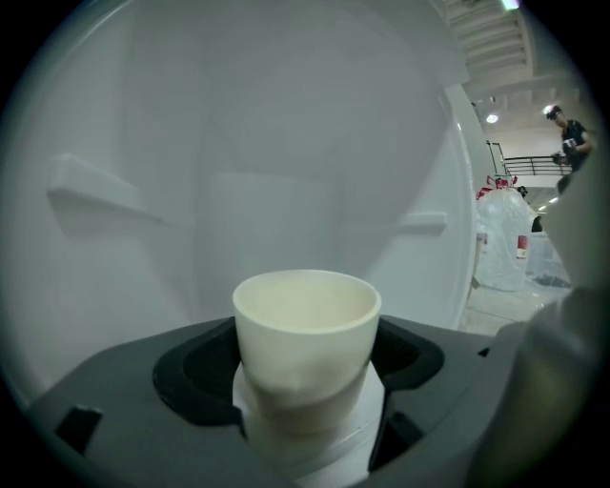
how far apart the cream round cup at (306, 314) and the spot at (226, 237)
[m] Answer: 0.121 m
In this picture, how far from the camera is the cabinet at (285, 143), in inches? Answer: 6.6 in
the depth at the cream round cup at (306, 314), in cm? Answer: 12.1 cm
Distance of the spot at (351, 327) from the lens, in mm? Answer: 65 mm
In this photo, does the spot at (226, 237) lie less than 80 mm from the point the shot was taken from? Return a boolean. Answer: False
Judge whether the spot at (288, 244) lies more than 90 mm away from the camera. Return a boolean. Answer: True
